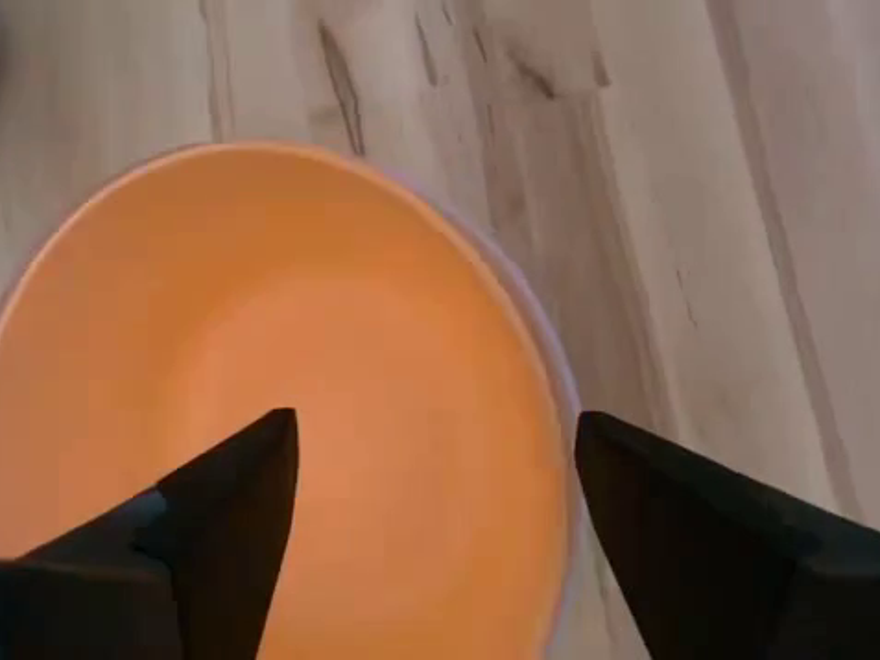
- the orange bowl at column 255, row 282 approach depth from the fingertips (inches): 4.5
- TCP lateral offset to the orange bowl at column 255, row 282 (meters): left: 0.059
